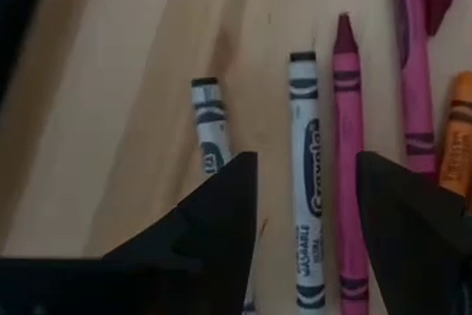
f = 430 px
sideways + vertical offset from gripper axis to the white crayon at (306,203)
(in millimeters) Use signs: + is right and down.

-1, +17

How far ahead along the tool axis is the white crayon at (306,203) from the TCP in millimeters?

12

